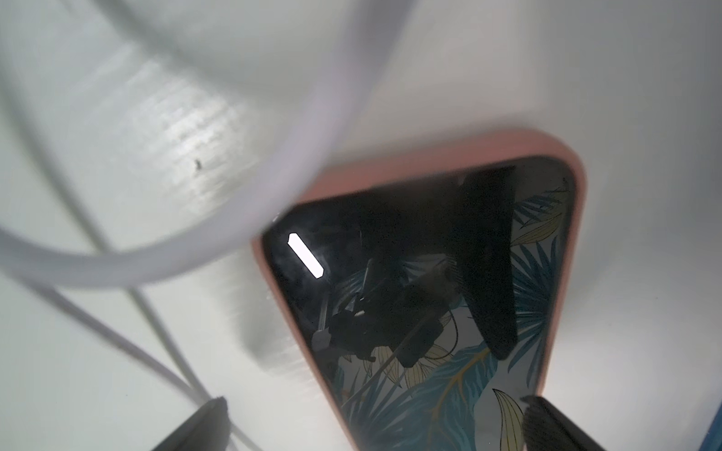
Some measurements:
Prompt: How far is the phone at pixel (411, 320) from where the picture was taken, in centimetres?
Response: 8.5 centimetres.

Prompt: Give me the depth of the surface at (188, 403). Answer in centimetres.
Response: 12.2 centimetres.

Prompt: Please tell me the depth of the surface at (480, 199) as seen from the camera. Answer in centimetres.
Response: 7.0 centimetres.

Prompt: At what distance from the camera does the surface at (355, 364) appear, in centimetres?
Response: 9.4 centimetres.

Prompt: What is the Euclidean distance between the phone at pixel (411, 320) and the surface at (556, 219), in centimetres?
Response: 4.5 centimetres.

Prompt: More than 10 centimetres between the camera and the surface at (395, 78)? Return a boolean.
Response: False

